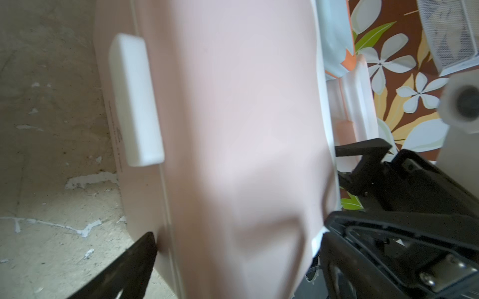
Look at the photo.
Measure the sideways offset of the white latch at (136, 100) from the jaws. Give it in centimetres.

3.6 cm left.

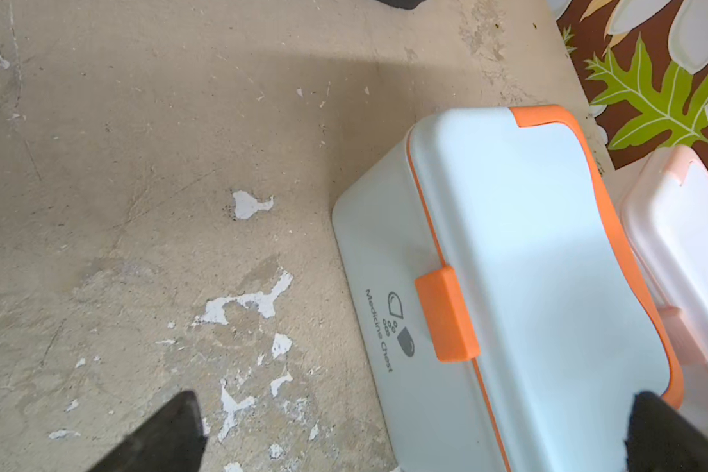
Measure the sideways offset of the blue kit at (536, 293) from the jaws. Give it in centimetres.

6.7 cm right.

